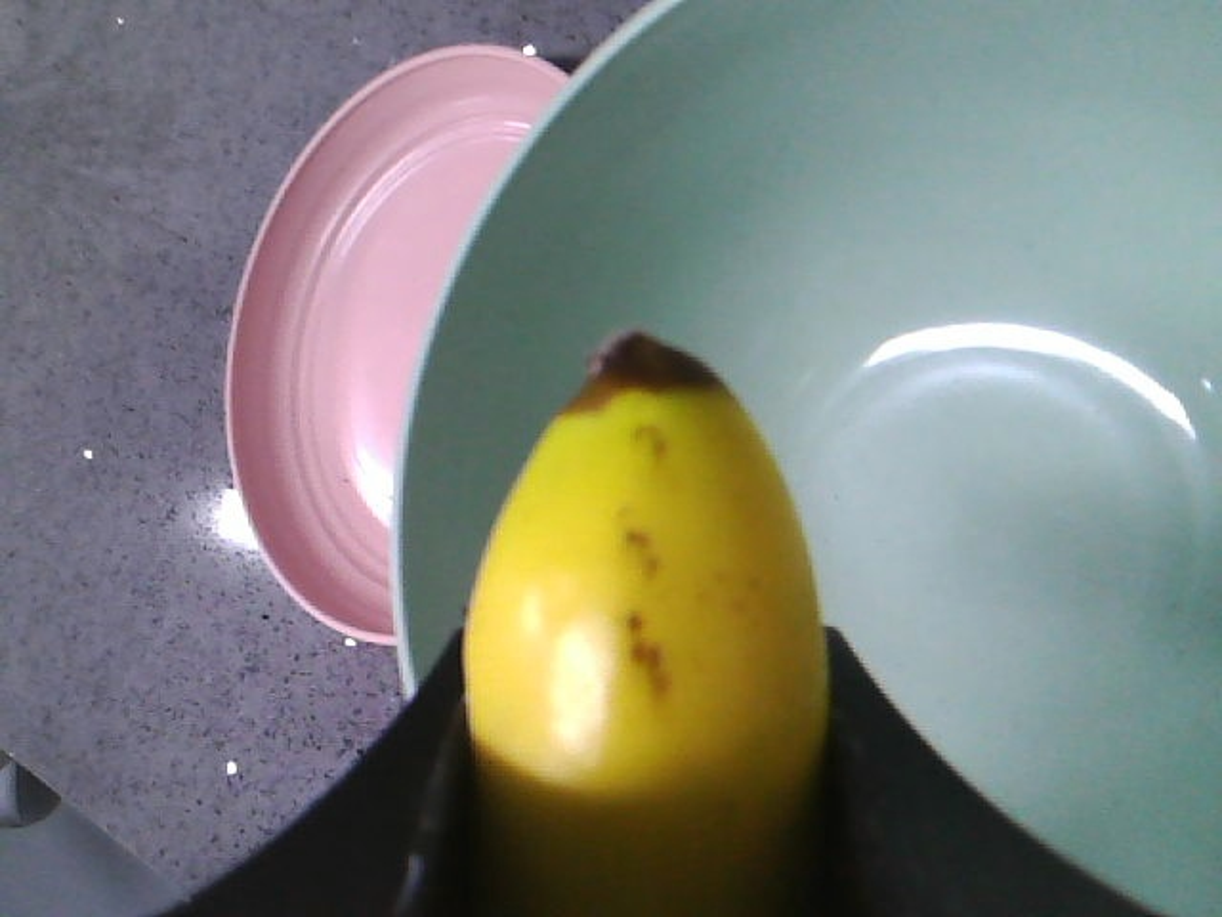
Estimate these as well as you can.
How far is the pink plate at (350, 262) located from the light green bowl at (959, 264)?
0.242 metres
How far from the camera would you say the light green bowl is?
0.217 metres
